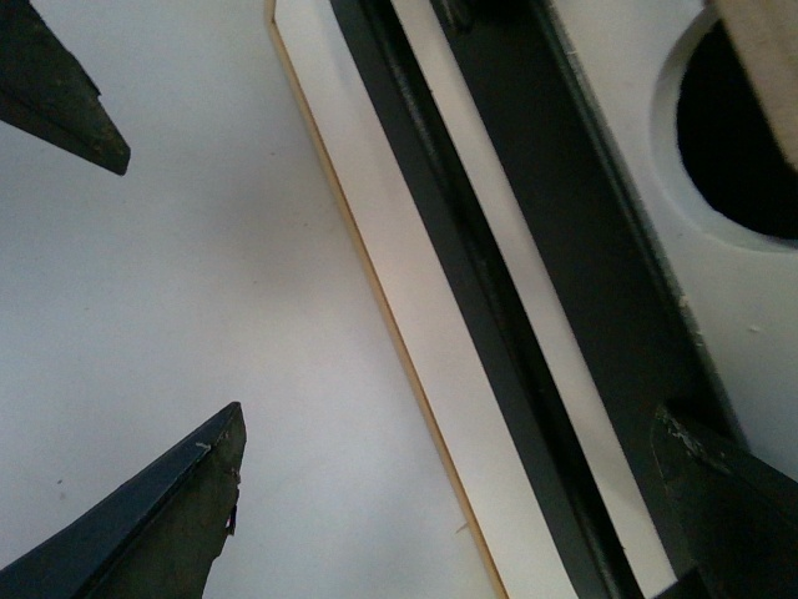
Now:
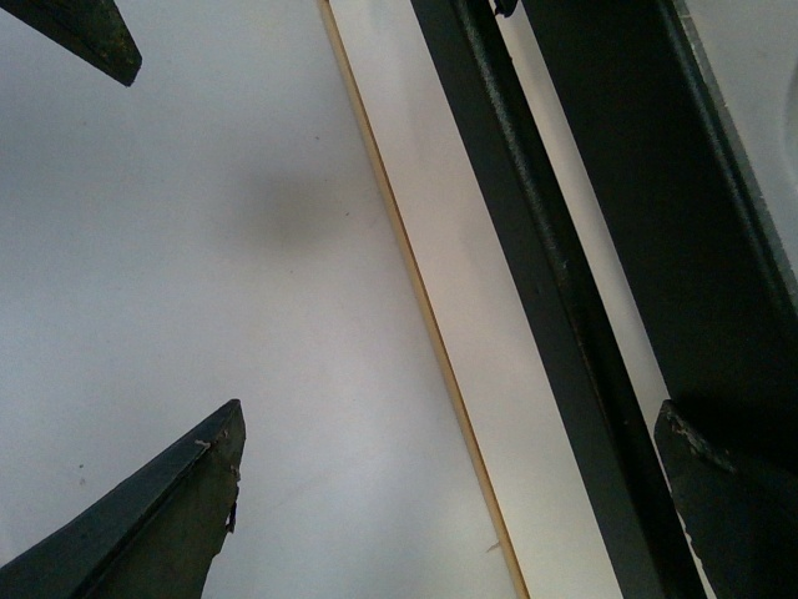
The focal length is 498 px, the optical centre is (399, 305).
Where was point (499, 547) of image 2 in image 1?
[467, 527]
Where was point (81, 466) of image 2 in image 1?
[59, 482]
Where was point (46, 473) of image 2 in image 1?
[24, 492]
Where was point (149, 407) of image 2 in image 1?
[123, 420]
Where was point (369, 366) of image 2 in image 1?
[335, 366]
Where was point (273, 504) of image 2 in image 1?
[251, 504]
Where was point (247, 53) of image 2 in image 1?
[200, 74]
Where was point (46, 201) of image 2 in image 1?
[8, 226]
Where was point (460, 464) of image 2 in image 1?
[427, 453]
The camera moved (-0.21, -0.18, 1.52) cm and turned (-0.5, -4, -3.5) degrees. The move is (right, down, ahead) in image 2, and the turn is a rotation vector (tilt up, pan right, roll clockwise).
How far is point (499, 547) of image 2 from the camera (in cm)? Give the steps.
In image 1: (467, 527)
Lens distortion: small
Without the rotation = (467, 527) rotated by (0.5, 4, 3.5) degrees = (489, 529)
Disparity in y = 529 - 547 = -18 px
Pixels from centre = 529 - 305 = 224 px
Depth = (focal length * move down - pixels from centre * move ahead) / disparity = (498 * (-0.18) - 224 * 1.52) / (-18) = (-89.64 - 340.48) / (-18) = -430.12 / (-18) = 23.9 cm
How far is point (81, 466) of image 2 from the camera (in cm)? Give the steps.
In image 1: (59, 482)
Lens distortion: small
Without the rotation = (59, 482) rotated by (0.5, 4, 3.5) degrees = (99, 450)
Disparity in x = 99 - 81 = 18 px
Pixels from centre = 99 - 399 = -300 px
Depth = (focal length * move right - pixels from centre * move ahead) / disparity = (498 * (-0.21) - (-300) * 1.52) / 18 = (-104.58 - (-456)) / 18 = 351.42 / 18 = 19.5 cm
